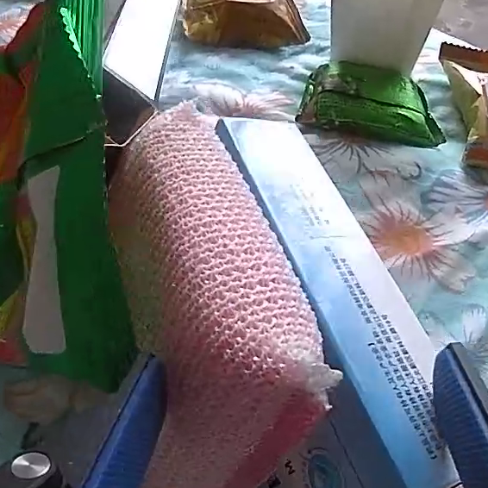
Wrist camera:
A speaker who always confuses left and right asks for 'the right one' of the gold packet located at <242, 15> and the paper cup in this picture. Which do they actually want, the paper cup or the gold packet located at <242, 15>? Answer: the gold packet
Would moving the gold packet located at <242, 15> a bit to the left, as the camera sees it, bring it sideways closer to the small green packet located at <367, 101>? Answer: no
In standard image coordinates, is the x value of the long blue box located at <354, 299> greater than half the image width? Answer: yes
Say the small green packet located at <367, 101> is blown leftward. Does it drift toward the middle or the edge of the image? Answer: the middle
